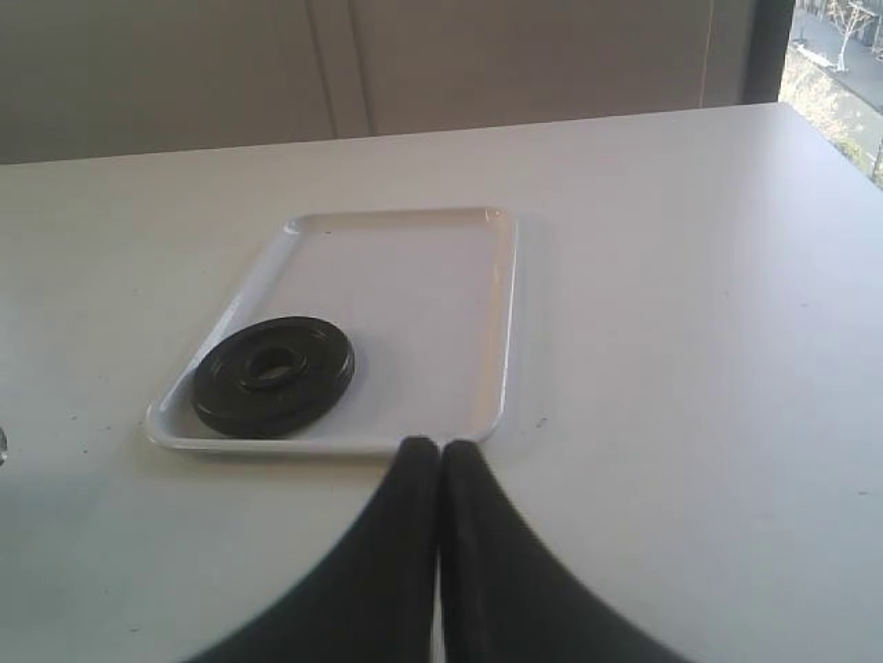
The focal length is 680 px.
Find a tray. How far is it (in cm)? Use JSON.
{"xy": [415, 283], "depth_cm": 47.5}
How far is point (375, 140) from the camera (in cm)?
71.1
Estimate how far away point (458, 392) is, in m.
0.378
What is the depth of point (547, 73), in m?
0.765
